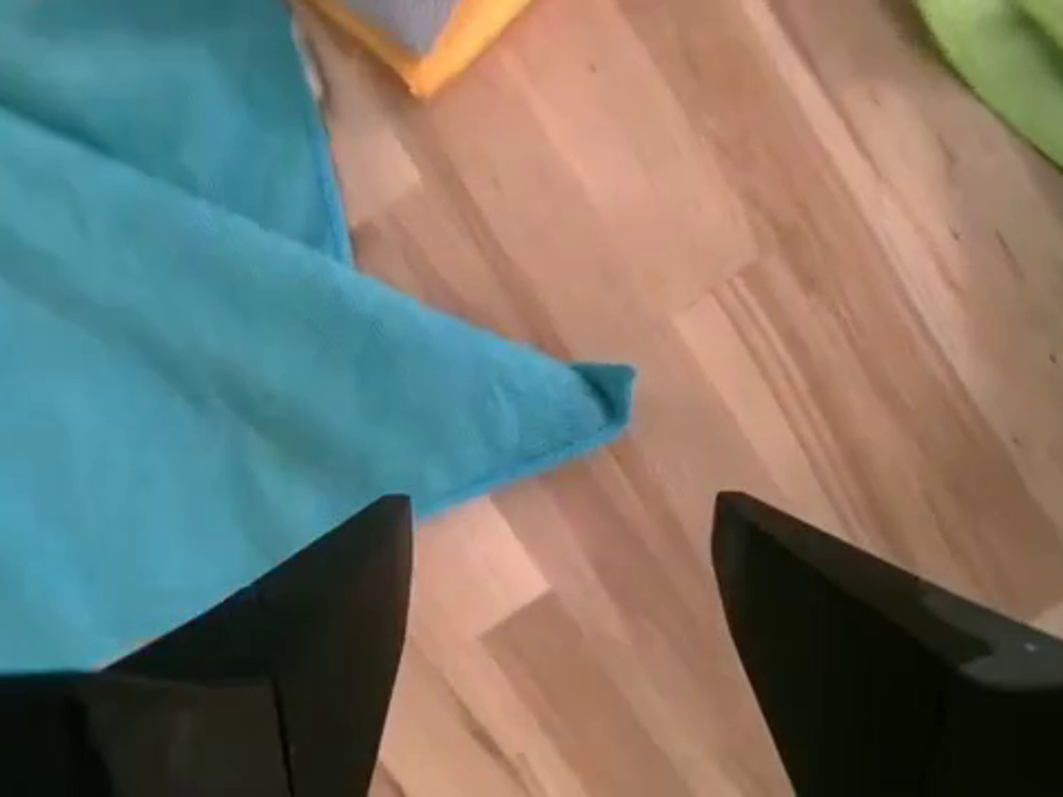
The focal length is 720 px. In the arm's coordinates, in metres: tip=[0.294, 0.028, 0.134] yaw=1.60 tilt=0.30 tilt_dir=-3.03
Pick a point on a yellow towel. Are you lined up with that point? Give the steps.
Yellow towel: pixel (461, 47)
Spot straight below the gripper: (541, 432)
Gap right in the picture ≈ -0.027 m
Gap up in the picture ≈ 0.123 m
Picture right, in the arm's axes = (cos(yaw), sin(yaw)) = (cos(1.60), sin(1.60)) = (-0.029, 1.000)
Picture up, in the arm's axes = (-sin(yaw), cos(yaw)) = (-1.000, -0.029)
Move = gap right × picture right + gap up × picture up = -0.027 × (-0.029, 1.000) + 0.123 × (-1.000, -0.029) = (-0.122, -0.031) m
Goal = tip + move = (0.294, 0.028) + (-0.122, -0.031) = (0.172, -0.003) m
Length of the move = √((-0.122)² + (-0.031)²) = 0.126 m
Lined up (within 0.02 m)? 0.126 ≥ 0.02, so no
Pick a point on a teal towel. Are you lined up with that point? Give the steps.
Teal towel: pixel (114, 388)
Spot straight below the gripper: (541, 432)
Gap right in the picture ≈ -0.147 m
Gap up in the picture ≈ 0.014 m
Picture right, in the arm's axes = (cos(yaw), sin(yaw)) = (cos(1.60), sin(1.60)) = (-0.029, 1.000)
Picture up, in the arm's axes = (-sin(yaw), cos(yaw)) = (-1.000, -0.029)
Move = gap right × picture right + gap up × picture up = -0.147 × (-0.029, 1.000) + 0.014 × (-1.000, -0.029) = (-0.010, -0.147) m
Goal = tip + move = (0.294, 0.028) + (-0.010, -0.147) = (0.284, -0.119) m
Length of the move = √((-0.010)² + (-0.147)²) = 0.147 m
Lined up (within 0.02 m)? 0.147 ≥ 0.02, so no
